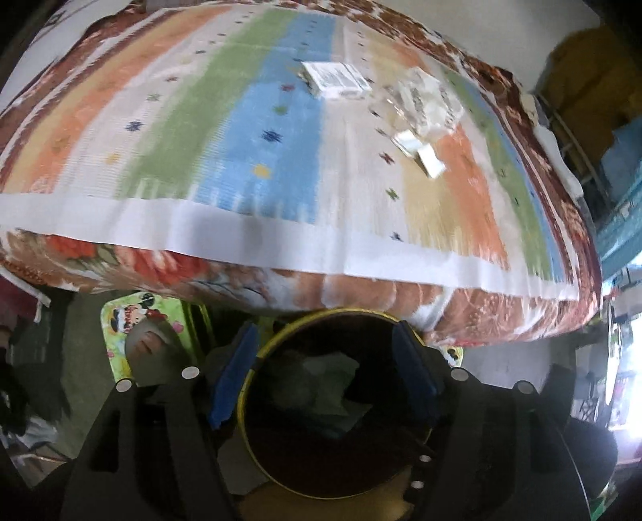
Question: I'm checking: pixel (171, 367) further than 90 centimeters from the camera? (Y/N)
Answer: N

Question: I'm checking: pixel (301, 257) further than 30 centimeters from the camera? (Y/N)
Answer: N

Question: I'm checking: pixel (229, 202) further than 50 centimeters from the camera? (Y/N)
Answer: N

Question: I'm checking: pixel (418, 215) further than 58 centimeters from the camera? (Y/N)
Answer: N

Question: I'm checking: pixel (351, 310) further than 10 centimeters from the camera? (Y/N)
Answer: Y

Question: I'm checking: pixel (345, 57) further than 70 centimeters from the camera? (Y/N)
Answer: N

